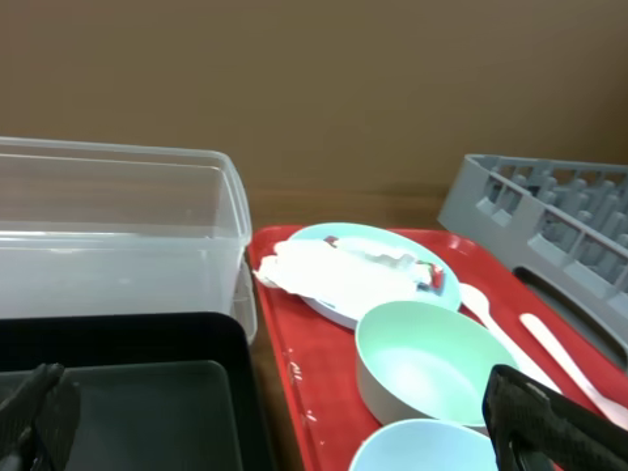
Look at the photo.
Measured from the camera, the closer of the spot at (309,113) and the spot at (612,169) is the spot at (309,113).
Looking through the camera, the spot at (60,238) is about 249 mm away.
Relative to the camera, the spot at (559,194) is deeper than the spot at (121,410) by 394 mm.
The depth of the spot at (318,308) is 390 mm.
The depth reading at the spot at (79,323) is 276 mm.
